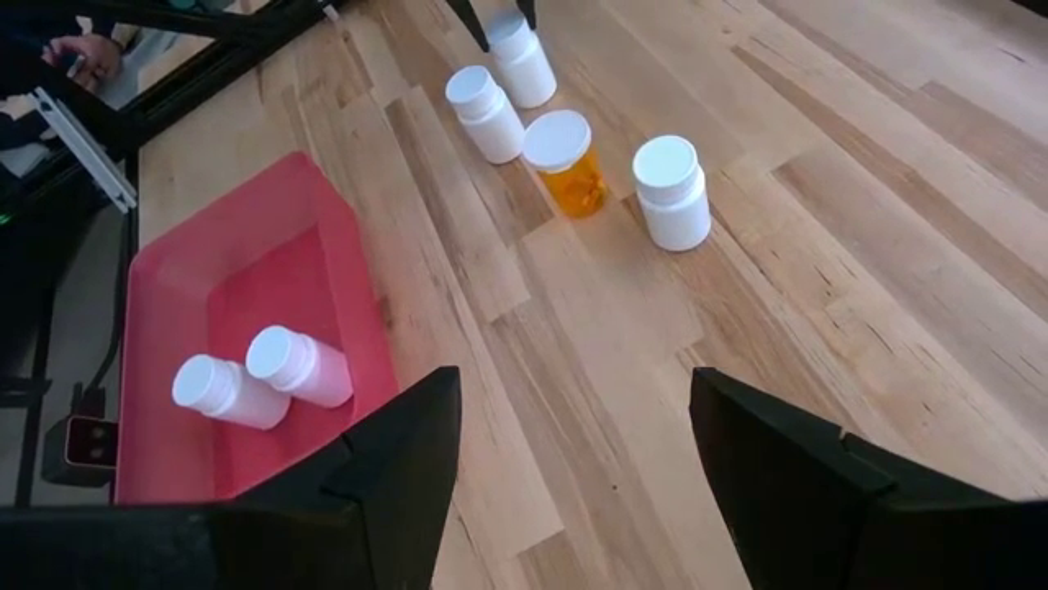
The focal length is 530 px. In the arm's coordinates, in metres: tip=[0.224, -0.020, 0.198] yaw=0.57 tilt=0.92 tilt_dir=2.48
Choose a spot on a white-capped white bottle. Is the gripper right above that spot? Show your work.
White-capped white bottle: at (292, 361)
Where the gripper would land: (710, 503)
Gap right in the image: about -0.236 m
Gap up in the image: about 0.086 m
Image right, in the arm's axes = (cos(yaw), sin(yaw)) = (cos(0.57), sin(0.57)) = (0.842, 0.540)
Image up, in the arm's axes = (-sin(yaw), cos(yaw)) = (-0.540, 0.842)
Move = gap right * image right + gap up * image up = -0.236 * (0.842, 0.540) + 0.086 * (-0.540, 0.842) = (-0.245, -0.055) m
Goal = tip + move = (0.224, -0.020) + (-0.245, -0.055) = (-0.021, -0.075) m
Distance to move = sqrt((-0.245)^2 + (-0.055)^2) = 0.251 m
Lined up (within 0.02 m)? 0.251 >= 0.02, so no
